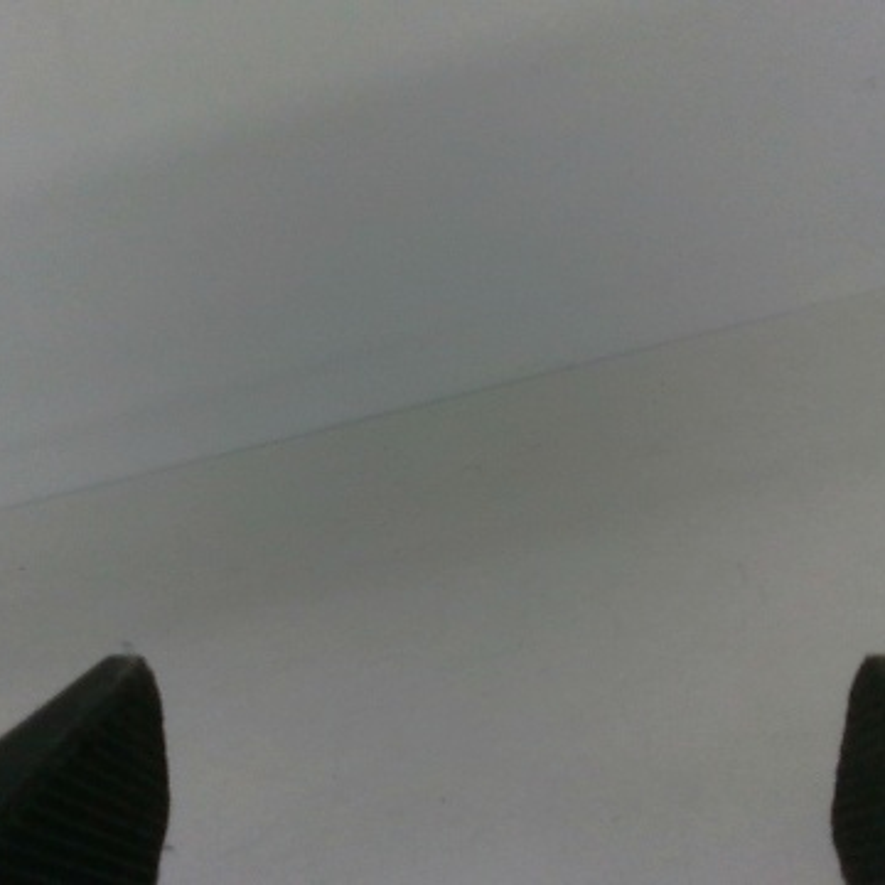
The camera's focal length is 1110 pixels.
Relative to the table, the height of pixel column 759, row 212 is 2.5 inches.
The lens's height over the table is 10.7 inches.
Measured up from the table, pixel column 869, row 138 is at 3.5 inches.
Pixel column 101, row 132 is 7.8 inches above the table.
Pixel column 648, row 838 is 0.0 inches above the table.
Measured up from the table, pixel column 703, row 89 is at 5.4 inches.
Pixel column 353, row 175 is 5.6 inches above the table.
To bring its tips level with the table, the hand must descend 7.5 inches.
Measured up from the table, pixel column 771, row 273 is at 1.0 inches.
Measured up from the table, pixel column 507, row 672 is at 0.0 inches.
